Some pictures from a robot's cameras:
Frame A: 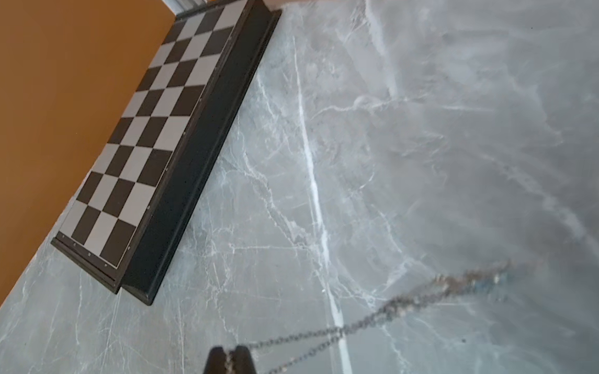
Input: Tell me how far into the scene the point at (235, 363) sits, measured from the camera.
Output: 3.4 in or so.
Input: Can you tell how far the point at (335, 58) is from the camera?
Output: Maybe 12.2 in.
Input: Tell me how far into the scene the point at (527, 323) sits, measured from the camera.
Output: I'd say 7.1 in.
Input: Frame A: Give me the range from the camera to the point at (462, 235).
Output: Maybe 8.1 in.
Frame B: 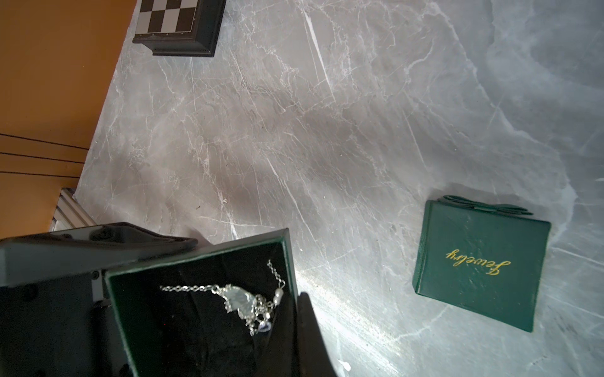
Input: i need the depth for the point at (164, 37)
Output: 13.5 in from the camera.
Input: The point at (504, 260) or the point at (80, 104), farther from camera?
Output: I'd go with the point at (80, 104).
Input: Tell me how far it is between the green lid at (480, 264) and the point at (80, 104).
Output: I'd say 29.5 in.
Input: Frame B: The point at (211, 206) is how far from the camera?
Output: About 13.1 in.
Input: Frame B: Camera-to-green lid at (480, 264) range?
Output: 7.4 in, roughly.
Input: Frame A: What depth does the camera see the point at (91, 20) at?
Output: It's 18.0 in away.
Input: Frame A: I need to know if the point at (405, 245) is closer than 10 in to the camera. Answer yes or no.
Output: Yes
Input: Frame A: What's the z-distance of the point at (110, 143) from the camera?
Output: 14.8 in.
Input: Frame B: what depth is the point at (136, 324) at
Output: The depth is 3.8 in.
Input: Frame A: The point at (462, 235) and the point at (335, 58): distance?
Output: That's roughly 6.8 in.
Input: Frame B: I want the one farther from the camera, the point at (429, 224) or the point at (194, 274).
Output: It would be the point at (429, 224).
